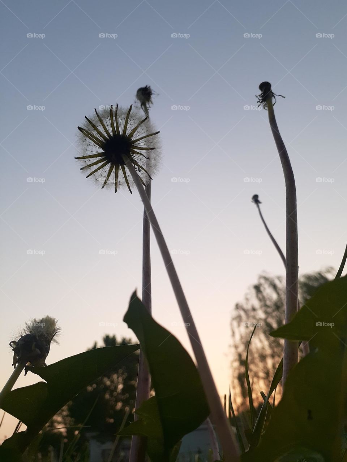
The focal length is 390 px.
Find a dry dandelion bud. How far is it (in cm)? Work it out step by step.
Position in the image: (34, 342)
Opposite edges: (15, 367), (52, 318)
Span in the image = √((52 − 15)² + (367 − 318)²) = 61 px
Physical span ≈ 2.8 cm
Depth = focal length × physical span / span in the image = 390 × 2.8 / 61 = 17.9 cm
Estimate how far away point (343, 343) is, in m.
0.073
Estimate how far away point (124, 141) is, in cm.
20.0
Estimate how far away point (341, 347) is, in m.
0.073
